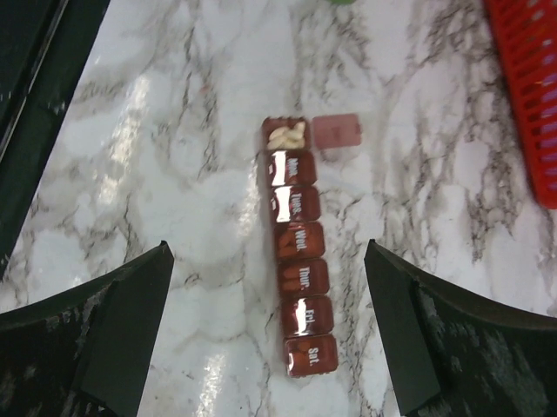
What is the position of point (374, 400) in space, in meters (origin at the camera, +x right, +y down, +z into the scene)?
(0.079, 0.160, 0.285)

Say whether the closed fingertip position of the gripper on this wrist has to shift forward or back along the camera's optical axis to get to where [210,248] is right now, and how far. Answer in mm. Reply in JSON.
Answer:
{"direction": "forward", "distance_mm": 119}

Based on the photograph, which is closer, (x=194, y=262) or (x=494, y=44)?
(x=194, y=262)

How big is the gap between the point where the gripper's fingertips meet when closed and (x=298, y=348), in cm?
13.1

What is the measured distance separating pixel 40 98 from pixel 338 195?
24.7 cm

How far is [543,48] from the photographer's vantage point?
31.7 cm

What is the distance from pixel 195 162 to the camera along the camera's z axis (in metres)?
0.274

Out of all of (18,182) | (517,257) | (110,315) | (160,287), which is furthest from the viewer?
(517,257)

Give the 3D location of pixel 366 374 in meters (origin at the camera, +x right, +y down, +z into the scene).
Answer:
(0.073, 0.139, 0.287)

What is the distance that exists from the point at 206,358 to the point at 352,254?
0.478 ft

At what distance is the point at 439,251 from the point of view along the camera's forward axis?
321 mm

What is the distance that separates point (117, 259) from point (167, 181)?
69mm

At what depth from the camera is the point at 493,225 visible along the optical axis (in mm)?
341

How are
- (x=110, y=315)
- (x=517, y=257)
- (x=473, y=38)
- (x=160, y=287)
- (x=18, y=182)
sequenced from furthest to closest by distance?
(x=473, y=38) > (x=517, y=257) > (x=18, y=182) > (x=160, y=287) > (x=110, y=315)

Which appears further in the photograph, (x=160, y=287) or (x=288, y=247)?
(x=288, y=247)

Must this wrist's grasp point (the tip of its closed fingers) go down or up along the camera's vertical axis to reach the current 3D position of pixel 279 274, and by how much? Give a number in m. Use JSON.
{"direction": "down", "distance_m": 0.029}

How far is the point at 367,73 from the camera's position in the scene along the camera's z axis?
327 mm

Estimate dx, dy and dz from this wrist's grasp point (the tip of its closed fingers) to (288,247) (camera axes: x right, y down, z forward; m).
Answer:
(0.012, 0.008, 0.112)

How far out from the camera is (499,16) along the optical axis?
355mm

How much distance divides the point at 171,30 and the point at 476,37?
0.320 meters

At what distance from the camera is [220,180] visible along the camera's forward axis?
0.277 meters

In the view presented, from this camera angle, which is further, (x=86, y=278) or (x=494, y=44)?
(x=494, y=44)

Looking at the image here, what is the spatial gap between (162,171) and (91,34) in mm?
125

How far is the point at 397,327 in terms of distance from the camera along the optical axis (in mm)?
111

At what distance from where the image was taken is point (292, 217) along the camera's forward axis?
264mm

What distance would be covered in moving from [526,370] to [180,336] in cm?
24.0

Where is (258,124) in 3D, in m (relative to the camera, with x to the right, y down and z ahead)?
(-0.019, -0.073, 0.292)
